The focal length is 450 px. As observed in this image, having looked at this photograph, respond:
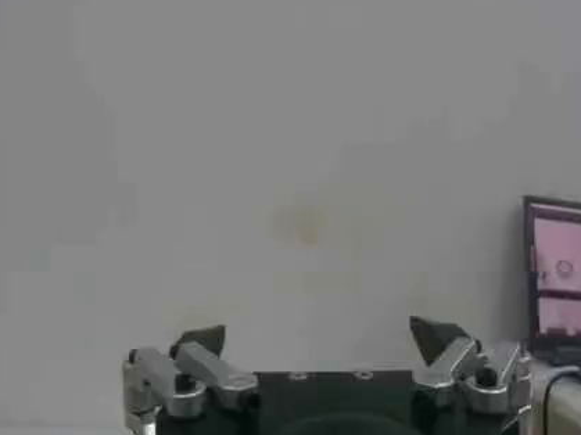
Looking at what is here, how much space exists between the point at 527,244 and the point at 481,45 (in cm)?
33.2

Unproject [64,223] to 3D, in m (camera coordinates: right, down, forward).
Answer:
(-0.306, 0.009, 0.616)

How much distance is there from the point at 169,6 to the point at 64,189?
29.2 centimetres

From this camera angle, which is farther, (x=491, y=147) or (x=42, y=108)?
(x=491, y=147)

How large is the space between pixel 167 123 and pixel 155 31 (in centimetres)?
12.9

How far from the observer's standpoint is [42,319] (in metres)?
0.61

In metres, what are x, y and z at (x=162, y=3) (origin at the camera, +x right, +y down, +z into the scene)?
(-0.178, -0.298, 0.633)

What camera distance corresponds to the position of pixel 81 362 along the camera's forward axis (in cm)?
62.6

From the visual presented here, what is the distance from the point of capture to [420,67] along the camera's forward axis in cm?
70.7

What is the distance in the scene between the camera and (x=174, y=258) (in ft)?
2.11

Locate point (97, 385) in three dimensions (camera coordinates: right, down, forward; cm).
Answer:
(-27.0, 23.6, 63.1)

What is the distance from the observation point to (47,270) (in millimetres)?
615

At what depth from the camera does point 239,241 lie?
66.0 centimetres

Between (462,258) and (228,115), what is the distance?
17.05 inches

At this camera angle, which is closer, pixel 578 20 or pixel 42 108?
pixel 42 108

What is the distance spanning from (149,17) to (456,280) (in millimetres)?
610

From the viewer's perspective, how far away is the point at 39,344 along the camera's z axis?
2.018 ft

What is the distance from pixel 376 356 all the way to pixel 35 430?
49.2 centimetres

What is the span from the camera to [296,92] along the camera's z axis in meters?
0.67

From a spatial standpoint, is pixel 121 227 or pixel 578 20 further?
pixel 578 20

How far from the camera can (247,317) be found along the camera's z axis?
2.187 ft
